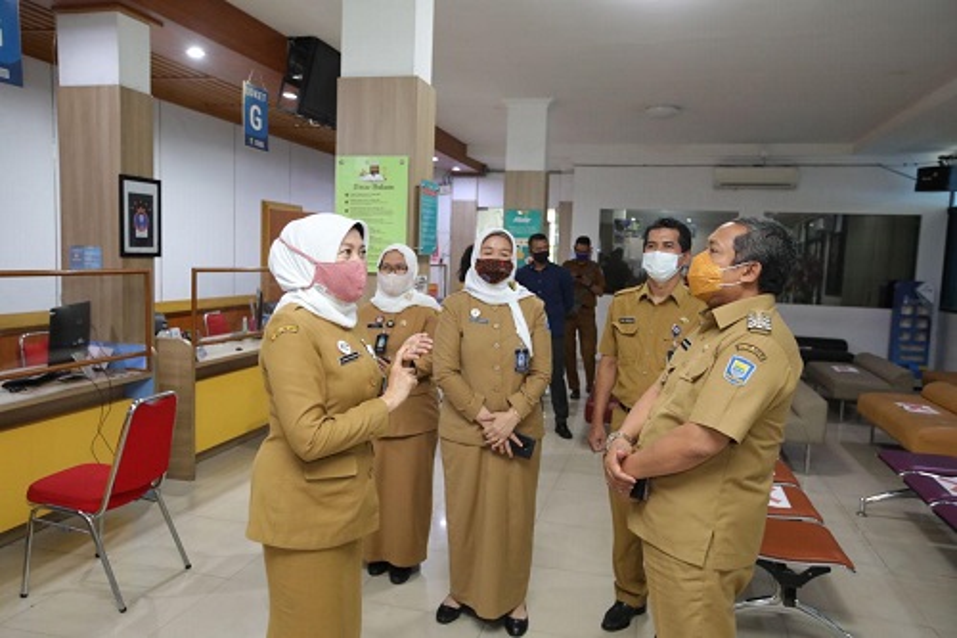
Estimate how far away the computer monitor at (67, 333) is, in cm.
361.3
